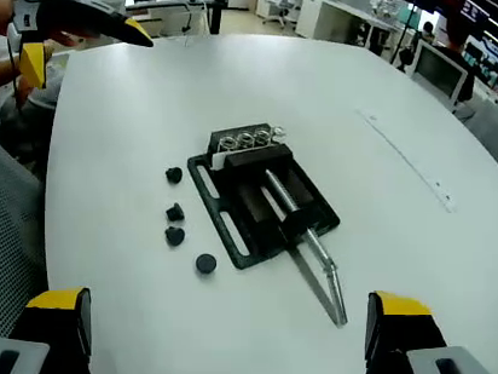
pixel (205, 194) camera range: 0.28 metres
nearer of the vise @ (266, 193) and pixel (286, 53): the vise @ (266, 193)
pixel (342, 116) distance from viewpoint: 0.48 metres
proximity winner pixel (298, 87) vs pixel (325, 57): pixel (298, 87)
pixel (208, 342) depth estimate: 0.19 metres
